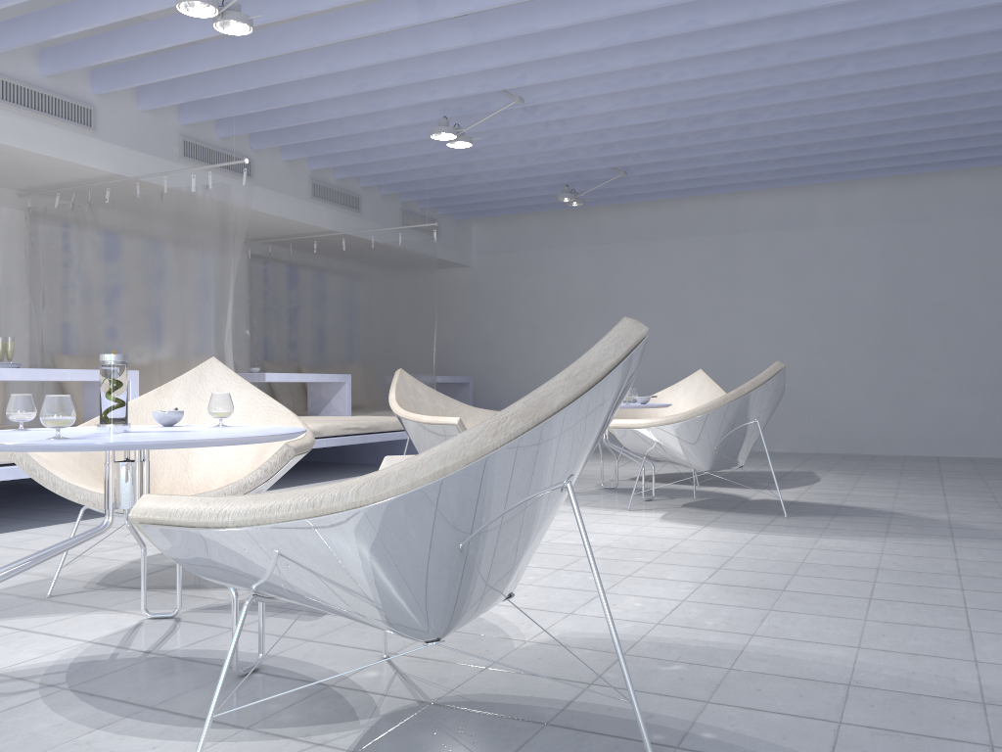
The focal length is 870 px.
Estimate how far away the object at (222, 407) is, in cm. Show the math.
Edge pixels: (220, 393), (220, 426)
True size ≈ 9.2 cm
Apparent size = 426 − 393 = 33 px
Depth = focal length × true size / apparent size = 870 × 9.2 / 33 = 242.5 cm
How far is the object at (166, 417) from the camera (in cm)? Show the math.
Edge pixels: (152, 415), (183, 414)
True size ≈ 8.6 cm
Apparent size = √((183 − 152)² + (415 − 414)²) = 31 px
Depth = focal length × true size / apparent size = 870 × 8.6 / 31 = 241.4 cm
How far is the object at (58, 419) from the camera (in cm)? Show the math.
Edge pixels: (58, 394), (58, 439)
True size ≈ 9.2 cm
Apparent size = 439 − 394 = 45 px
Depth = focal length × true size / apparent size = 870 × 9.2 / 45 = 177.9 cm
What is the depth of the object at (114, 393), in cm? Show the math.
Edge pixels: (114, 353), (114, 424)
True size ≈ 16.9 cm
Apparent size = 424 − 353 = 71 px
Depth = focal length × true size / apparent size = 870 × 16.9 / 71 = 207.1 cm
